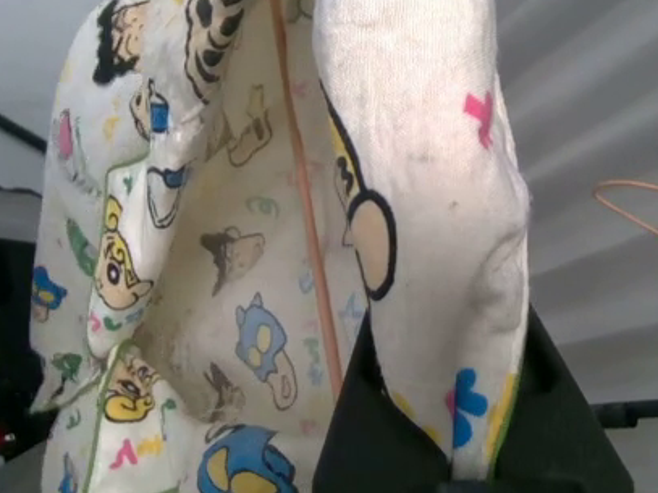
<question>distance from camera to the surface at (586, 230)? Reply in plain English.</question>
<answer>Roughly 1.22 m.</answer>
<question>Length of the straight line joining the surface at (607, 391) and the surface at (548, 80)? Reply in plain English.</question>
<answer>I'd say 0.80 m.</answer>
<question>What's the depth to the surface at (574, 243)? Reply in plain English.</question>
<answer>Looks like 1.26 m.</answer>
